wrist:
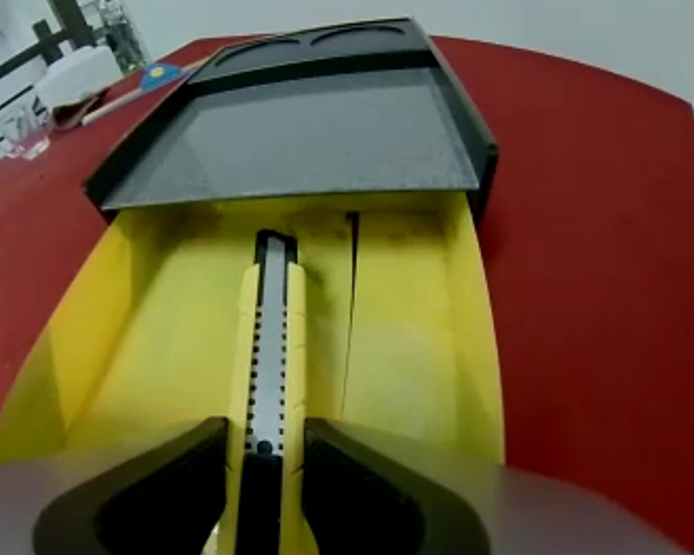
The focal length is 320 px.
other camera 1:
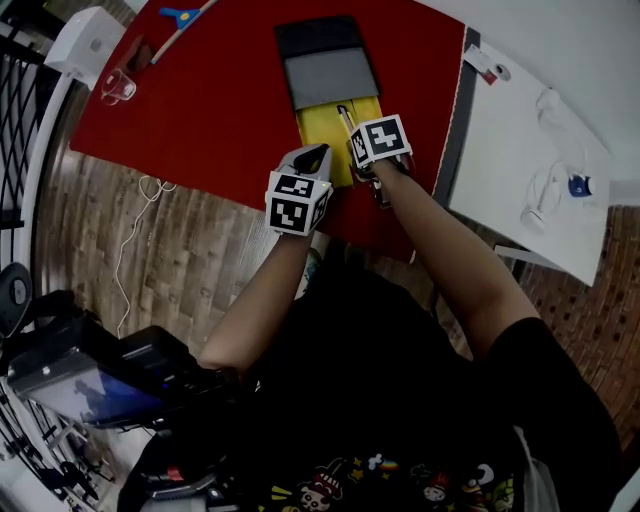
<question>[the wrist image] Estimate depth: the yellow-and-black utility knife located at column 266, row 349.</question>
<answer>Depth: 11.4 cm.</answer>
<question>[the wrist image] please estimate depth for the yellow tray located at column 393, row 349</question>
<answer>About 15.1 cm from the camera.</answer>
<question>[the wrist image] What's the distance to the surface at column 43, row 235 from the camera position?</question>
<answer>24.5 cm or so.</answer>
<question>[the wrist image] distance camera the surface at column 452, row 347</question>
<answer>Its depth is about 15.0 cm.</answer>
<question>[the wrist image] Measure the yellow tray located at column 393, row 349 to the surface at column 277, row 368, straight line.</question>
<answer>They're about 6.2 cm apart.</answer>
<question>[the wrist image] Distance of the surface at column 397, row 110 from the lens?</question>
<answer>The camera is 18.3 cm from the surface at column 397, row 110.</answer>
